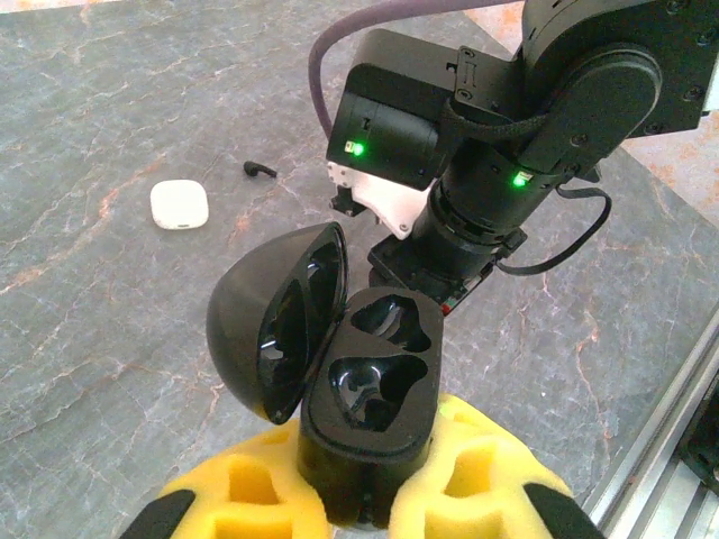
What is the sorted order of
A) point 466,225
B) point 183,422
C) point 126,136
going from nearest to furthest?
point 466,225 < point 183,422 < point 126,136

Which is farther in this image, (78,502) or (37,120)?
(37,120)

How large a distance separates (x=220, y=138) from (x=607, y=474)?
46.6 centimetres

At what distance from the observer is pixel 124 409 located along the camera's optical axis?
0.294 metres

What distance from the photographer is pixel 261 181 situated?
0.428 meters

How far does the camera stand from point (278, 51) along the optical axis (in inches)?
21.49

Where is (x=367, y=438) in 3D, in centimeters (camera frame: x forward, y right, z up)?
(6.1, 0.2, -2.3)

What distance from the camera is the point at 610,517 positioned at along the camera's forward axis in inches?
13.65

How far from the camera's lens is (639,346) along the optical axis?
450mm

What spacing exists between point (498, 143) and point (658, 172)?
2.011ft

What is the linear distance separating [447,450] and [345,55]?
59.9cm

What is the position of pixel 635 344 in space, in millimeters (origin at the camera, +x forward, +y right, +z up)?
(450, 289, -76)

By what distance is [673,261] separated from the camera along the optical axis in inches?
21.25

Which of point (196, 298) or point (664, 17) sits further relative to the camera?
point (196, 298)

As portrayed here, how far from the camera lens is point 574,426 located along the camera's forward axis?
38.1 centimetres

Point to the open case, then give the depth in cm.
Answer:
(366,393), 7.7 cm

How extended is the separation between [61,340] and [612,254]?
55.4 cm

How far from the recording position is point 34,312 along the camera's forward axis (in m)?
0.310
